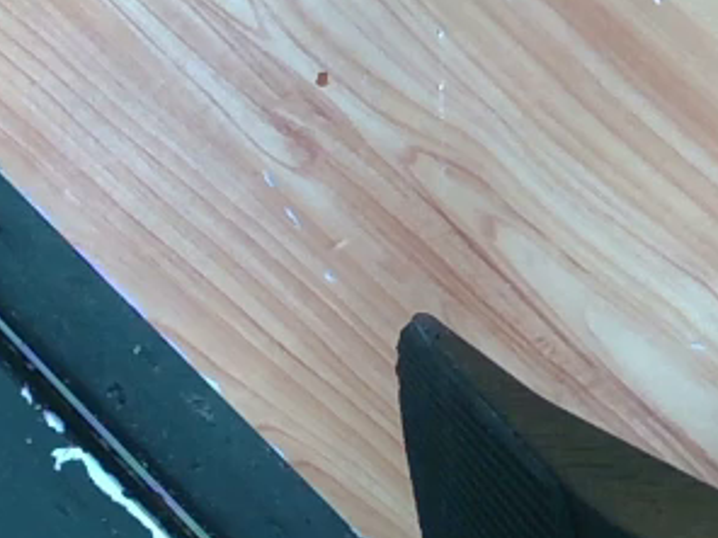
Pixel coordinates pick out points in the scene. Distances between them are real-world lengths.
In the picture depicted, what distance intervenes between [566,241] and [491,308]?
0.023 meters

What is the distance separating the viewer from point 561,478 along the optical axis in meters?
0.091

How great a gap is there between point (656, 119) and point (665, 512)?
17.6 centimetres

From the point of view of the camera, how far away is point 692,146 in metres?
0.245

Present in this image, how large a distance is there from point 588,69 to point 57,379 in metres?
0.151

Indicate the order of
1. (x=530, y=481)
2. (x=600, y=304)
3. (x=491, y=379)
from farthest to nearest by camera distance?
(x=600, y=304), (x=491, y=379), (x=530, y=481)

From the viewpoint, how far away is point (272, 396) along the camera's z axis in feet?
0.832

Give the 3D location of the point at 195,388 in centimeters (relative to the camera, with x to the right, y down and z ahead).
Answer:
(-4.1, 3.0, 26.0)

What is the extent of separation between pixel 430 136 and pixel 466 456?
0.148 m

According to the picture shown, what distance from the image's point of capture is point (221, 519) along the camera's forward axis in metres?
0.261

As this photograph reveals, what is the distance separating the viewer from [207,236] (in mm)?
254

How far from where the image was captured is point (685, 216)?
0.245m

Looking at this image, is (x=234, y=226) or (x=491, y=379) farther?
(x=234, y=226)

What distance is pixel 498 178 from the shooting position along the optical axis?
24.8cm

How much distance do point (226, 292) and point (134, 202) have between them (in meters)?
0.032

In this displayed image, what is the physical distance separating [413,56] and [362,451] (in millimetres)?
94

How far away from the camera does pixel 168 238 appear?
0.255 meters

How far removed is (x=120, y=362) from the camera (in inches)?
10.28

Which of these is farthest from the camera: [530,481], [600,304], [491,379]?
[600,304]

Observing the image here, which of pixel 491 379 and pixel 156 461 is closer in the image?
pixel 491 379

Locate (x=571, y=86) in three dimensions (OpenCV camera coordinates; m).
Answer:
(0.048, -0.042, 0.246)

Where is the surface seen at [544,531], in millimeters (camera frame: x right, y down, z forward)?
(14, 21, 86)

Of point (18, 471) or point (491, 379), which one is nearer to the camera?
point (491, 379)
